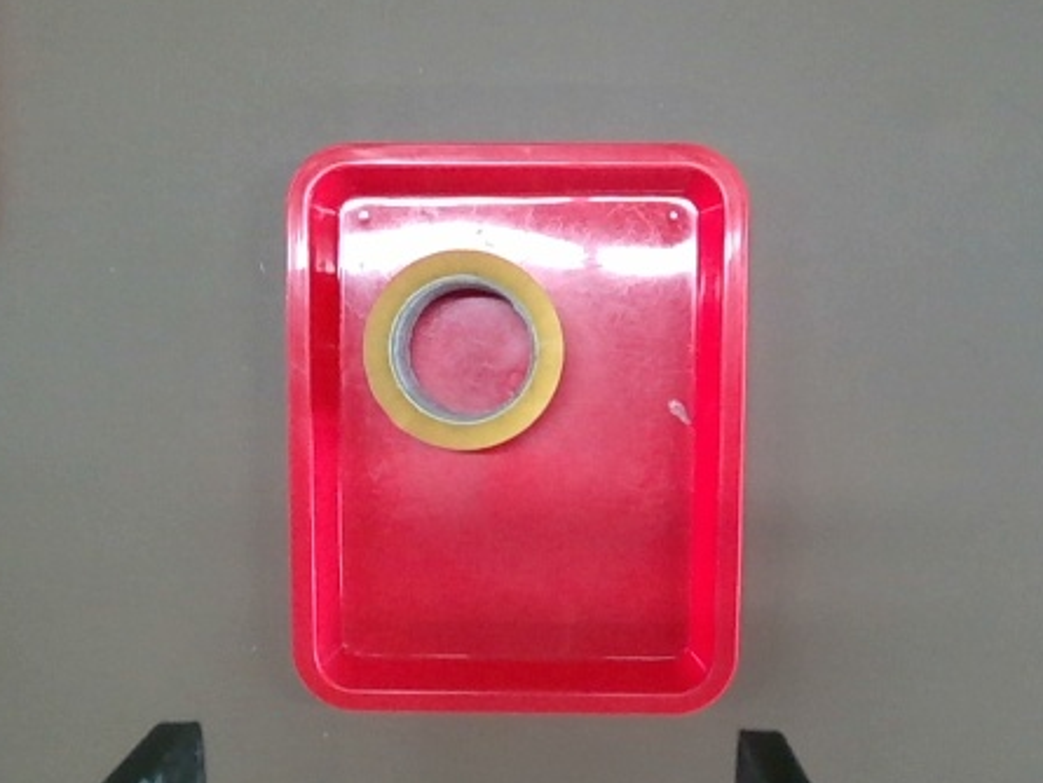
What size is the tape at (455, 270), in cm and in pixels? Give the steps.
True size ~ 11.1 cm
Edges: (364, 350), (563, 350)
Size in the image = 563 - 364 = 199 px
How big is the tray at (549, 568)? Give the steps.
True size ~ 32.9 cm
Edges: (516, 146), (516, 709)
Size in the image = 709 - 146 = 563 px
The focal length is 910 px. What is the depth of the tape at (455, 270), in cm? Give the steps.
Depth = focal length * true size / size in the image = 910 * 11.1 / 199 = 50.8 cm
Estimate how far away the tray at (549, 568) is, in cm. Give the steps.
Depth = focal length * true size / size in the image = 910 * 32.9 / 563 = 53.2 cm
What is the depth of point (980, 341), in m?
0.547
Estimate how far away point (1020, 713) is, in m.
0.563
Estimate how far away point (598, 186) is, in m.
0.533
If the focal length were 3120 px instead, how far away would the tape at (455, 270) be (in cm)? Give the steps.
Depth = focal length * true size / size in the image = 3120 * 11.1 / 199 = 174.0 cm
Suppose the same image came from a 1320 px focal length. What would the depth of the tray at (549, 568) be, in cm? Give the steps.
Depth = focal length * true size / size in the image = 1320 * 32.9 / 563 = 77.1 cm
